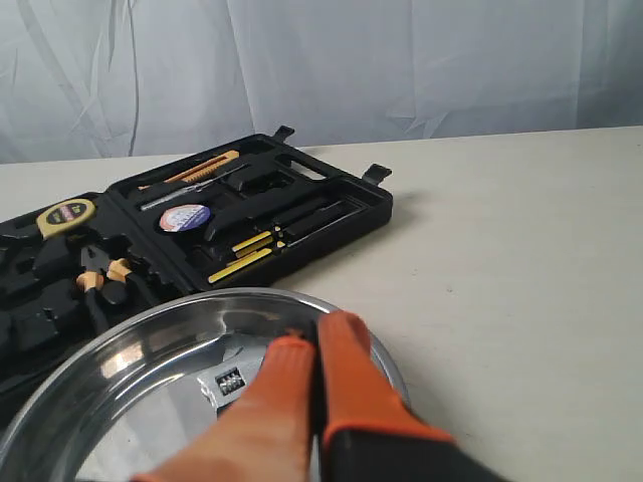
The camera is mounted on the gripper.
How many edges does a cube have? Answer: 12 edges
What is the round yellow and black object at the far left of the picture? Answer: It is a tape measure.
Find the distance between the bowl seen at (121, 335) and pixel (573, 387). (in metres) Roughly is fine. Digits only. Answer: 0.31
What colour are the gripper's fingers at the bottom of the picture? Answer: The gripper's fingers are orange and black.
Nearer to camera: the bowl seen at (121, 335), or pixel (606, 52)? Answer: bowl seen at (121, 335)
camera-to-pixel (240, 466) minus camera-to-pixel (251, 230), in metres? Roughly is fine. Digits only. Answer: -0.42
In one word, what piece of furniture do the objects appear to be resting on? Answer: Table
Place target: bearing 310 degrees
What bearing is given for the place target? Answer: 310 degrees
